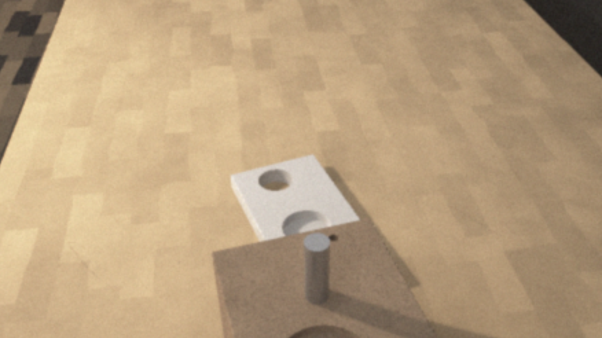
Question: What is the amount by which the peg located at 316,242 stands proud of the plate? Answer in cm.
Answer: 3.7 cm.

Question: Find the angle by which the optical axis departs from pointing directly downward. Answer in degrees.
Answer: 53°.

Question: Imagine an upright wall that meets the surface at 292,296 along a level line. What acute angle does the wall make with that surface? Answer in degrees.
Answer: 90°.

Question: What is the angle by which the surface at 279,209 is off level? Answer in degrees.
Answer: 0°.

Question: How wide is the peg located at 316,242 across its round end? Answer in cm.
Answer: 1.2 cm.

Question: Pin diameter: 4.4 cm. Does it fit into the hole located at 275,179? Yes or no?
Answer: No.

